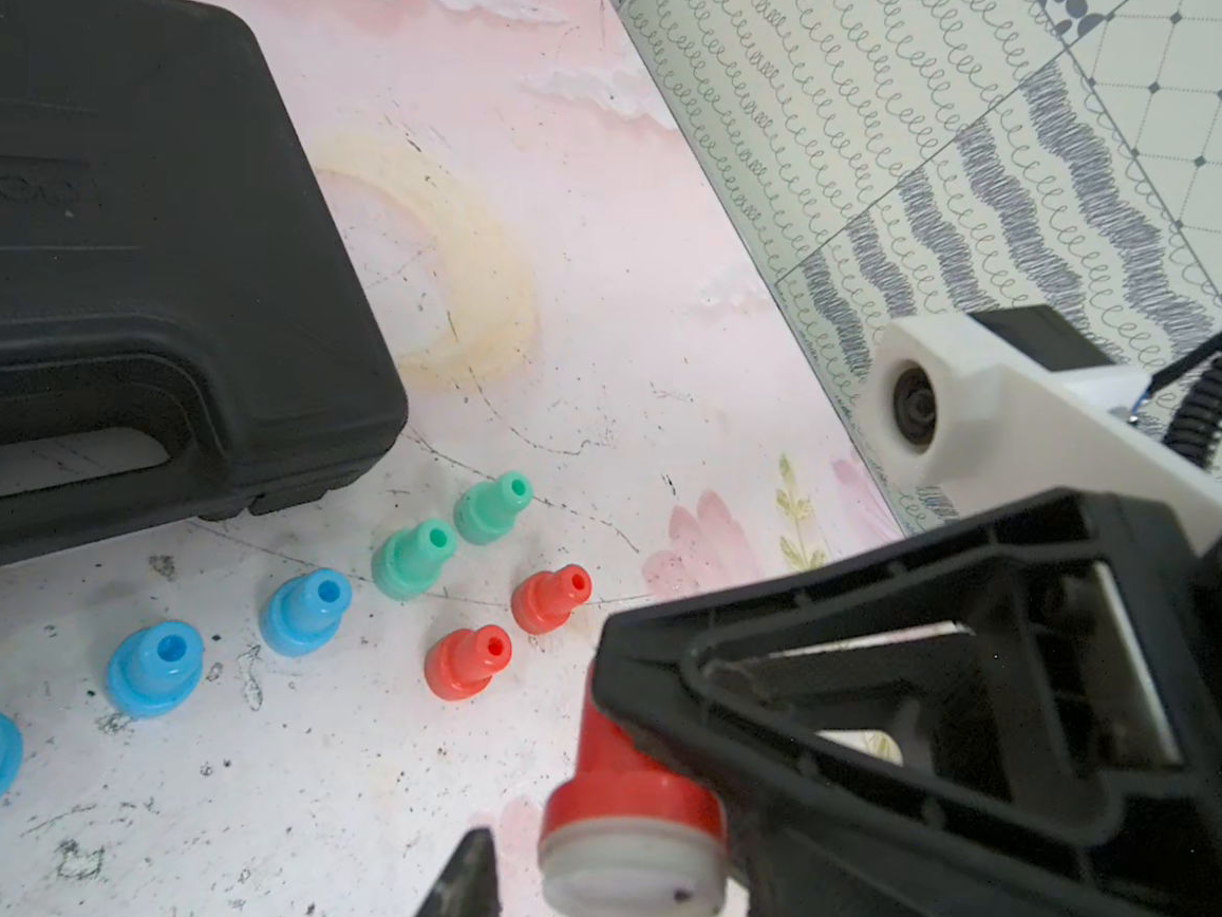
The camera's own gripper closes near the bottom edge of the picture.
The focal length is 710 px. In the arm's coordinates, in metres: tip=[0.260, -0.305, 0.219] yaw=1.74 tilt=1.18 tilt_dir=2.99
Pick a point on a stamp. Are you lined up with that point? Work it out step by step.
Stamp: at (635, 838)
Spot straight below the gripper: (626, 868)
Offset right in the image ≈ -0.001 m
Offset up in the image ≈ 0.003 m
Image right, in the arm's axes = (cos(yaw), sin(yaw)) = (cos(1.74), sin(1.74)) = (-0.168, 0.986)
Image up, in the arm's axes = (-sin(yaw), cos(yaw)) = (-0.986, -0.168)
Move = offset right × image right + offset up × image up = -0.001 × (-0.168, 0.986) + 0.003 × (-0.986, -0.168) = (-0.003, -0.001) m
New position = tip + move = (0.260, -0.305) + (-0.003, -0.001) = (0.257, -0.306) m
Distance to move = √((-0.003)² + (-0.001)²) = 0.003 m
Lined up (within 0.02 m)? 0.003 < 0.02, so yes
